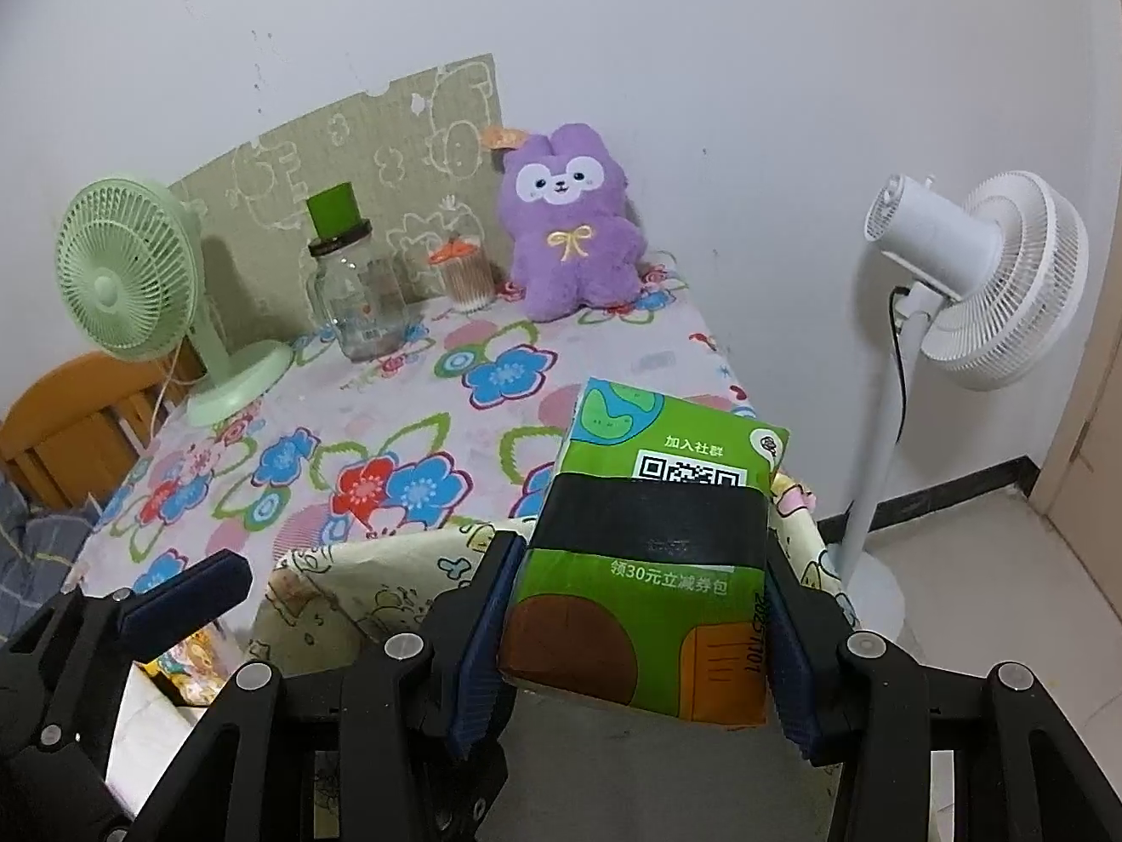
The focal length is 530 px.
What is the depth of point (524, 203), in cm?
49.1
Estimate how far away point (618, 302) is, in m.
0.507
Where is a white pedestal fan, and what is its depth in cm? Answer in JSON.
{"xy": [971, 289], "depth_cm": 50.5}
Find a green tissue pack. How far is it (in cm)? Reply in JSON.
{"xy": [656, 562], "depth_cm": 9.6}
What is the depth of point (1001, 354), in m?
0.459
